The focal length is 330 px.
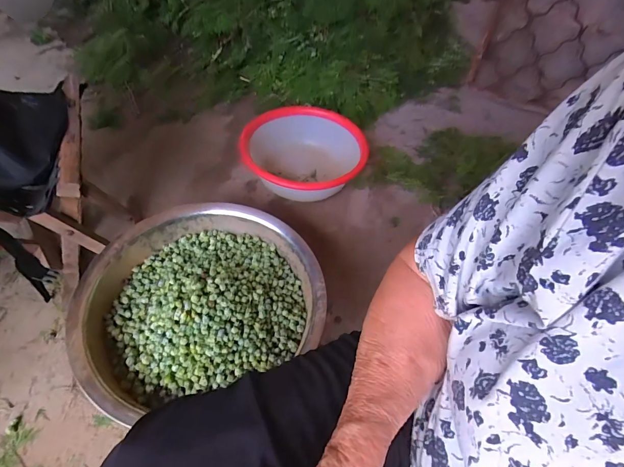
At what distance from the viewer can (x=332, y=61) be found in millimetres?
1218

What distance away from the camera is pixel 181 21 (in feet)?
4.183

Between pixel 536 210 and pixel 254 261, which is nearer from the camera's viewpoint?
pixel 536 210

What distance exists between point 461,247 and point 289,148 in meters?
0.883

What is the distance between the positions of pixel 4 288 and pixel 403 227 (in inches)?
38.47

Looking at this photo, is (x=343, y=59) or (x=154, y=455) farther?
(x=343, y=59)

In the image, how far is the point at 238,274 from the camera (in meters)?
0.692

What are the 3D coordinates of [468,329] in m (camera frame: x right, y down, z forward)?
(0.111, 0.068, 0.240)

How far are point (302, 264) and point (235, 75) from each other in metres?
0.932

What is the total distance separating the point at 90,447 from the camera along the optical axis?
0.589 meters

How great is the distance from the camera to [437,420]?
0.830 ft

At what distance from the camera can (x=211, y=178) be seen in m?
0.994

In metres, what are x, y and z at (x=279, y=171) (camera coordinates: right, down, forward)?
(-0.101, -0.190, 1.027)

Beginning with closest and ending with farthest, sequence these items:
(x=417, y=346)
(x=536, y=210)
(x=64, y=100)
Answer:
(x=536, y=210), (x=417, y=346), (x=64, y=100)

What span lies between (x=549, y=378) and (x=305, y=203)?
824 millimetres

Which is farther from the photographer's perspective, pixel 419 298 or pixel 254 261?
pixel 254 261

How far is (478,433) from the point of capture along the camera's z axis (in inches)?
7.98

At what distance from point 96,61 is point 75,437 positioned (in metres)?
1.239

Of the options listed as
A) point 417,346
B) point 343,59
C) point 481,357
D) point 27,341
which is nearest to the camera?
point 481,357

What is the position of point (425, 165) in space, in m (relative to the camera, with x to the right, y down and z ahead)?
(0.367, -0.219, 1.087)

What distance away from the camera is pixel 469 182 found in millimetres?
989

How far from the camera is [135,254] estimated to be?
717mm

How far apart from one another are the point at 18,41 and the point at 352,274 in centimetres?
155.9
